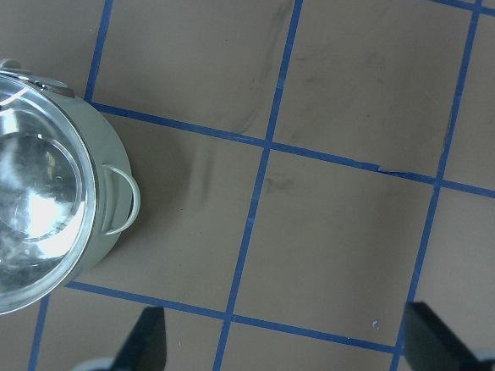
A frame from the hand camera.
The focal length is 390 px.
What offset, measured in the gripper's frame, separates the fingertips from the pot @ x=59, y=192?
0.238m to the left, 0.002m up, 0.298m forward
